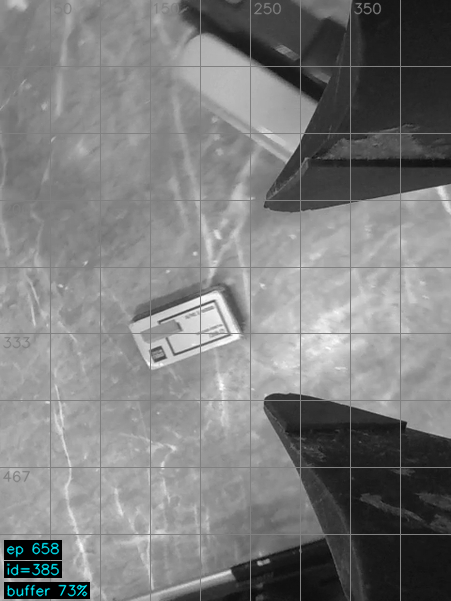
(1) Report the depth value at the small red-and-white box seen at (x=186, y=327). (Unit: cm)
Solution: 27.3 centimetres.
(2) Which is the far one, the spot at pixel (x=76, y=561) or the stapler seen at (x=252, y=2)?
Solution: The spot at pixel (x=76, y=561).
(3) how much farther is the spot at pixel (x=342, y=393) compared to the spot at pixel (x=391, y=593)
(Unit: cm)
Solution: 23.4 centimetres.
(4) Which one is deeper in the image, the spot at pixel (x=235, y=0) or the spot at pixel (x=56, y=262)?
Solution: The spot at pixel (x=56, y=262).
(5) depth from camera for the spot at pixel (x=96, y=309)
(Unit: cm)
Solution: 29.4 centimetres.
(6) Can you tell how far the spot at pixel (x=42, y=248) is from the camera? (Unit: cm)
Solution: 28.6 centimetres.
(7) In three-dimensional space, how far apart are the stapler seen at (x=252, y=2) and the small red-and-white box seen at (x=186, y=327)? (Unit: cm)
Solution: 18.6 centimetres.
